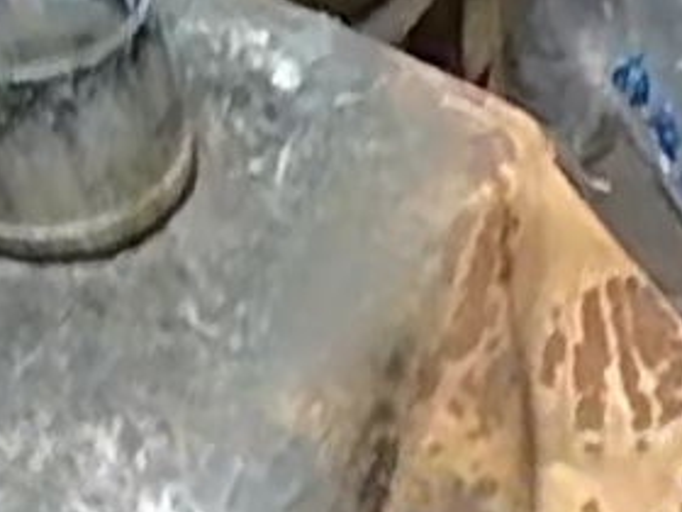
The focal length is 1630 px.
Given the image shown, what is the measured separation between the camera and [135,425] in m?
0.55

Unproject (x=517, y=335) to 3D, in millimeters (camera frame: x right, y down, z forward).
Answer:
(66, 29, 604)

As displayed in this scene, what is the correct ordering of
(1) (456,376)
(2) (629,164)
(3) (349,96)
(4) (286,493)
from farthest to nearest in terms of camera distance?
(2) (629,164), (3) (349,96), (1) (456,376), (4) (286,493)

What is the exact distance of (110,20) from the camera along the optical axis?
0.64 meters

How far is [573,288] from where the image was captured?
24.31 inches

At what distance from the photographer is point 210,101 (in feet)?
2.17

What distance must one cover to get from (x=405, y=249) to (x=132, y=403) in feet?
0.36

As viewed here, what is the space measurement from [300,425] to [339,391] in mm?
21

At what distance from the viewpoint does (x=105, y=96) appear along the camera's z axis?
56.5 cm

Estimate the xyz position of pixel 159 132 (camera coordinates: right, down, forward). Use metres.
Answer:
(-0.066, -0.045, 0.605)

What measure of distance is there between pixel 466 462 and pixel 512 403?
3.0 centimetres

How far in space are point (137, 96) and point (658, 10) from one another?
2.511 feet

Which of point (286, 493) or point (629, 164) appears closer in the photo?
point (286, 493)

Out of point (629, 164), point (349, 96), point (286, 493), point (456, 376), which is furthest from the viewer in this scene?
point (629, 164)

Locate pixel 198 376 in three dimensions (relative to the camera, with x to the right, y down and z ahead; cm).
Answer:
(-4.8, 4.1, 55.9)

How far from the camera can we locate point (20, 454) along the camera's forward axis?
1.796ft

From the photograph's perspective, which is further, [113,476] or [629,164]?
[629,164]

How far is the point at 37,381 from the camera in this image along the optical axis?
572 mm

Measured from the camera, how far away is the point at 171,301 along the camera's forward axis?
23.28 inches

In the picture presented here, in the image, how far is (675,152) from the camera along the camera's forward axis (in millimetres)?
1260

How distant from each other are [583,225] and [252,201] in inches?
4.98

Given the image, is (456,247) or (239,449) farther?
(456,247)

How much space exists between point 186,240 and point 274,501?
0.430 ft
